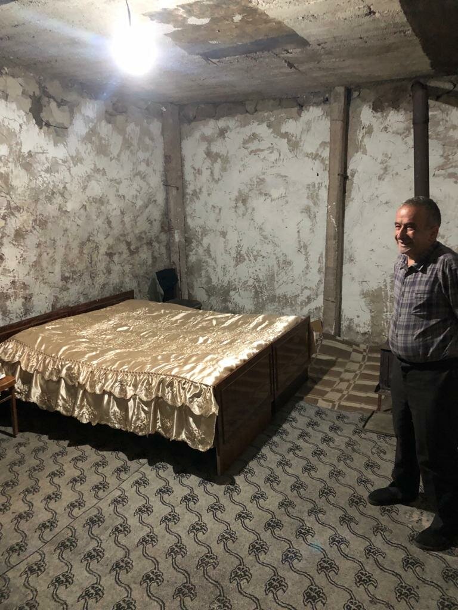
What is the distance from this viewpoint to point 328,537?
2135 mm

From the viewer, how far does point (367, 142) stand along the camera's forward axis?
4.38 m

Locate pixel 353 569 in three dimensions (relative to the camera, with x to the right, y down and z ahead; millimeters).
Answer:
(560, 1189, 1945)

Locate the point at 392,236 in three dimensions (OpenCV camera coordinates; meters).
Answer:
(1.67, -0.70, 4.45)

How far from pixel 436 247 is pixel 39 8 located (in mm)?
2495

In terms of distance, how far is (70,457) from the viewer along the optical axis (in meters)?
2.89

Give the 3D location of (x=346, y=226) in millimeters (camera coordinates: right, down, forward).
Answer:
(1262, -845, 4672)

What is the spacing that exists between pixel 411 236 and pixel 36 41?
2.82 meters

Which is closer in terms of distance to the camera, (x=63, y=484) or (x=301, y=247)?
(x=63, y=484)

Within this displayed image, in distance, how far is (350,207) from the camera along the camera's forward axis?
15.1 ft

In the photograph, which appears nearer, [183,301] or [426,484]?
[426,484]

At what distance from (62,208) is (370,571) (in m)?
3.74

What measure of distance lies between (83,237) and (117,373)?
2006 millimetres

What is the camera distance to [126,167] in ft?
15.7

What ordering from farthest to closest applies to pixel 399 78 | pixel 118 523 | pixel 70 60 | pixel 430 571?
pixel 399 78, pixel 70 60, pixel 118 523, pixel 430 571

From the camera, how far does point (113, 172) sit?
463 centimetres

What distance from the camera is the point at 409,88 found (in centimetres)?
408

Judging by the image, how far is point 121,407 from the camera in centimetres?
282

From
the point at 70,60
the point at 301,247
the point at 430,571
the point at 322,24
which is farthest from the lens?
the point at 301,247

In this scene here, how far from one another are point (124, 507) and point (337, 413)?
175 cm

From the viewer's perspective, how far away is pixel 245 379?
9.34 ft

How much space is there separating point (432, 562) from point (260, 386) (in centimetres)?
141

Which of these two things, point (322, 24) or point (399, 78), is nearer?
point (322, 24)
